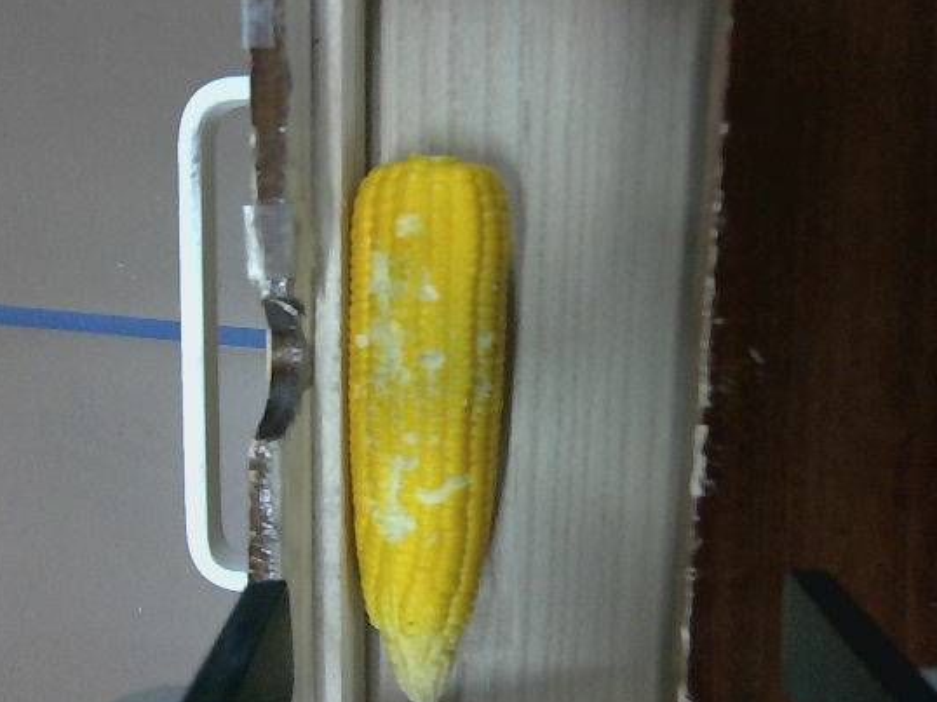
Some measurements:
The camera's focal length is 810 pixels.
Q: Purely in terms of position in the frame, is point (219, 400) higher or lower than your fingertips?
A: higher
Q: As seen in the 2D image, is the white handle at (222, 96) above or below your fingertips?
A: above
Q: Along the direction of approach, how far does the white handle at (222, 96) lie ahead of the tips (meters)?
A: 0.102 m
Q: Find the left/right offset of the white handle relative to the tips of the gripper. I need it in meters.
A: left by 0.089 m
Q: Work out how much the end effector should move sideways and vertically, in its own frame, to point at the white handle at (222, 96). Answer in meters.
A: left by 0.089 m, up by 0.111 m
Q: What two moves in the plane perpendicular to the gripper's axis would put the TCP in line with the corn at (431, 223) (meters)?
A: left by 0.023 m, up by 0.072 m
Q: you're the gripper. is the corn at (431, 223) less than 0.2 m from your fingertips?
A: yes
